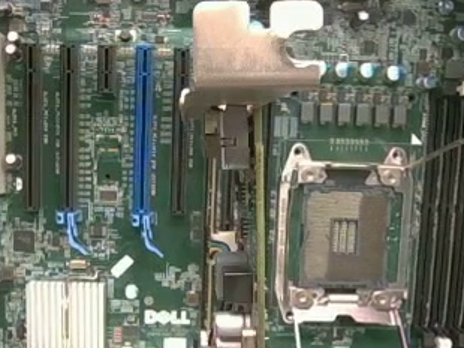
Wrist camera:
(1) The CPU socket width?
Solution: ~7.7 centimeters
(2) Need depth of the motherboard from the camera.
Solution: ~32.5 centimeters
